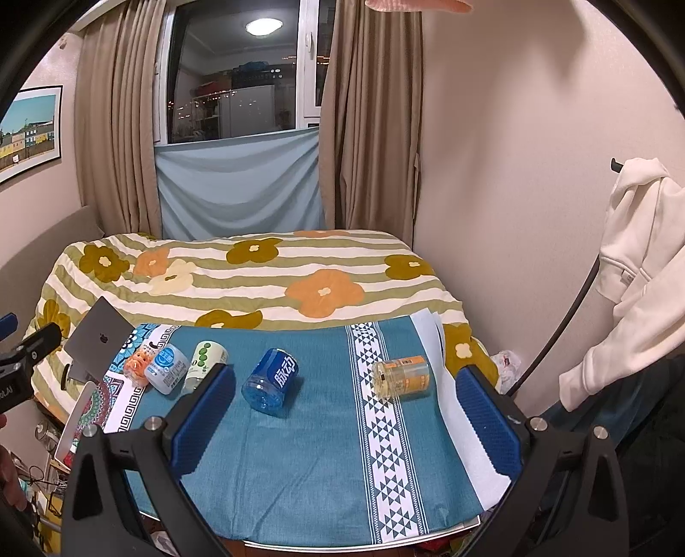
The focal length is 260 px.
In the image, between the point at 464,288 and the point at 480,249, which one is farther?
the point at 464,288

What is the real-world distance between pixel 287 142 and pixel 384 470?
1599 mm

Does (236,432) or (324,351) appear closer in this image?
(236,432)

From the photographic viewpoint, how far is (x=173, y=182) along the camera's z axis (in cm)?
129.9

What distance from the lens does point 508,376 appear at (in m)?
0.704

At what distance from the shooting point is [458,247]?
1077 mm

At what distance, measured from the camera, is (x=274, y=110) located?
1.275 meters

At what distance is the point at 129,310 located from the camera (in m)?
0.811

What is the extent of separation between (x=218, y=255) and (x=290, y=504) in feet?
3.697

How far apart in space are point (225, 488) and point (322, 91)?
5.705 feet

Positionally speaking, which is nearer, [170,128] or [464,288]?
[464,288]

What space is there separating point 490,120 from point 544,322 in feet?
2.412

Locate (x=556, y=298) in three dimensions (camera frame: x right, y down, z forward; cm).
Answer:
(60.8, 1.8, 56.6)

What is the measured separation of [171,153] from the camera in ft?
3.943

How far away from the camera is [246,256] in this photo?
3.738 ft

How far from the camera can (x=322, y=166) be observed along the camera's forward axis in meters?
1.367

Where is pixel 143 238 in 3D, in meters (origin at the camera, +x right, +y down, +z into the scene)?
(-1.221, -0.325, 1.245)
